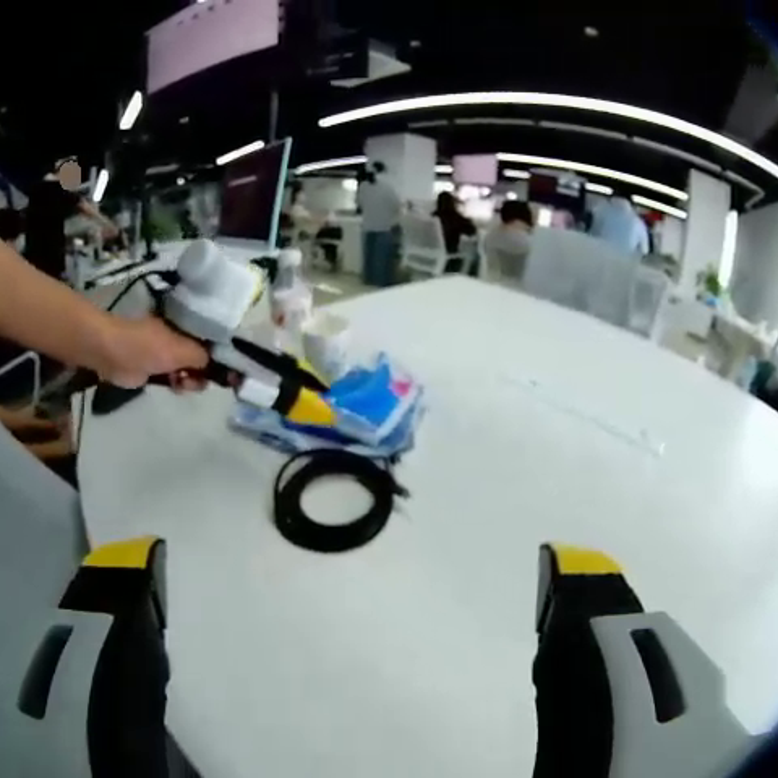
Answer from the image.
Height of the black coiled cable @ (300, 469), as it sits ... 16 mm
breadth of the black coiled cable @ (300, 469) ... 106 mm
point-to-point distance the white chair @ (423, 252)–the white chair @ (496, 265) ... 932 mm
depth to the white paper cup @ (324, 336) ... 437 mm
